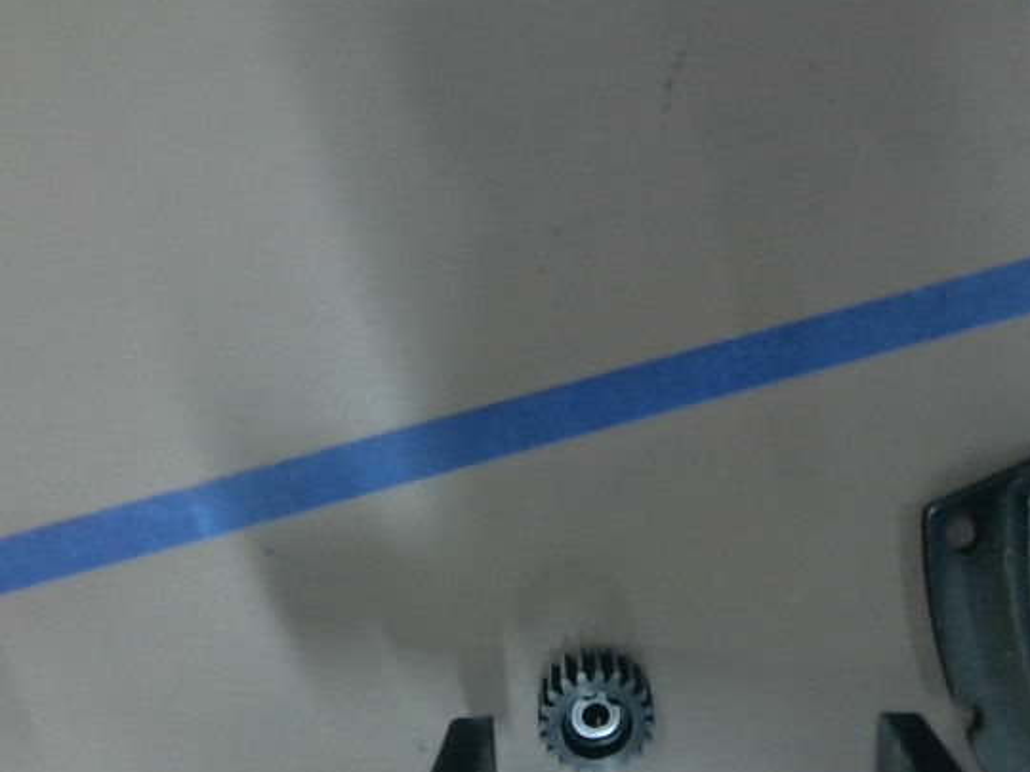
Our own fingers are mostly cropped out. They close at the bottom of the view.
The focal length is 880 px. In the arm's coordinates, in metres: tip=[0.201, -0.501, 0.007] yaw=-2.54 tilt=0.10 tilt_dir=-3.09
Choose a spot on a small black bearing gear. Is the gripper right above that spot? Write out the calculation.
Small black bearing gear: pixel (596, 700)
Going straight down, the gripper lands at: (672, 717)
Offset right in the picture ≈ -0.015 m
Offset up in the picture ≈ 0.008 m
Picture right, in the arm's axes = (cos(yaw), sin(yaw)) = (cos(-2.54), sin(-2.54)) = (-0.824, -0.566)
Picture up, in the arm's axes = (-sin(yaw), cos(yaw)) = (0.566, -0.824)
Move = offset right · picture right + offset up · picture up = -0.015 · (-0.824, -0.566) + 0.008 · (0.566, -0.824) = (0.017, 0.002) m
Target = tip + move = (0.201, -0.501) + (0.017, 0.002) = (0.218, -0.499) m
Distance to move = √(0.017² + 0.002²) = 0.017 m
Lined up (within 0.02 m)? 0.017 < 0.02, so yes
